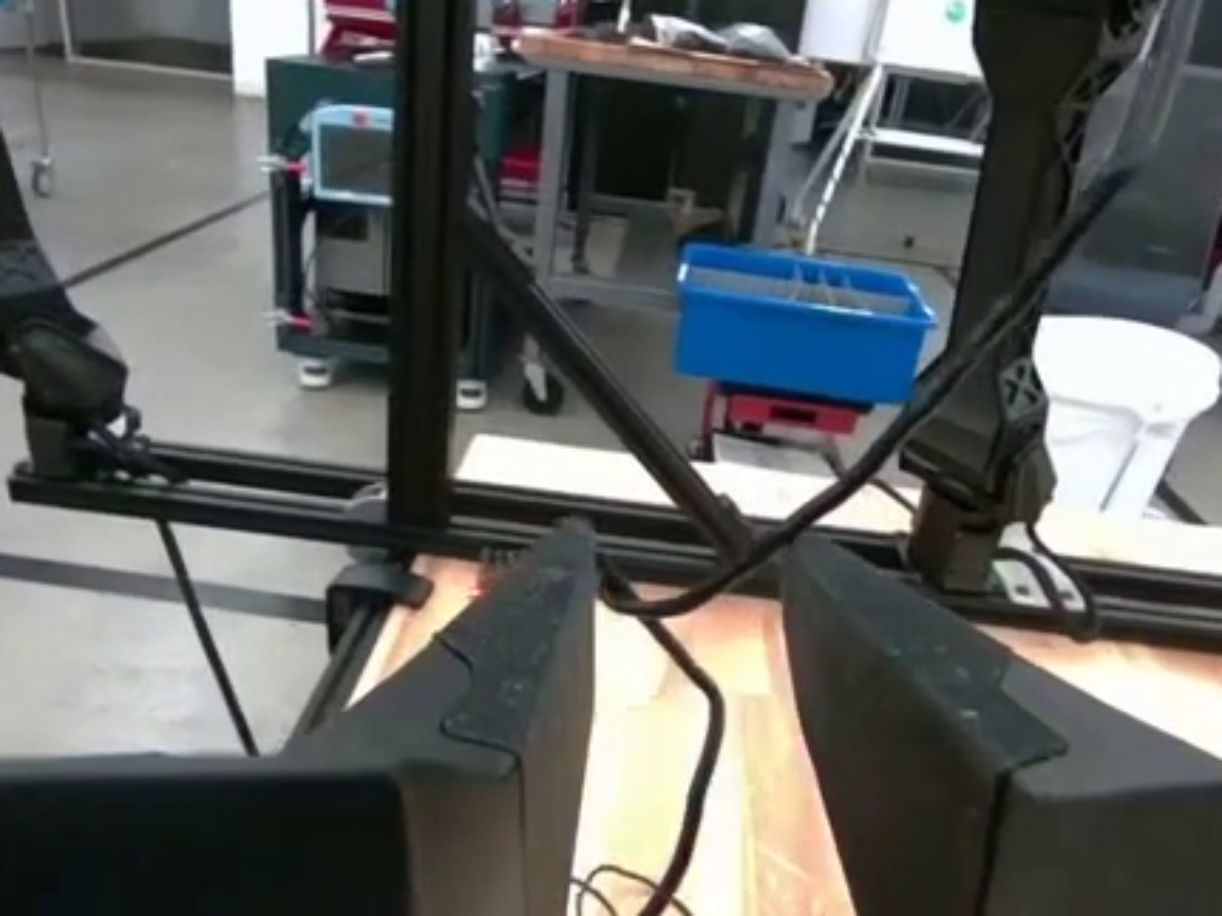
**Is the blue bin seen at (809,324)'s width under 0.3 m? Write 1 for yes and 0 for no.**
0

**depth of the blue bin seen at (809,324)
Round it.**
1.9 m, roughly.

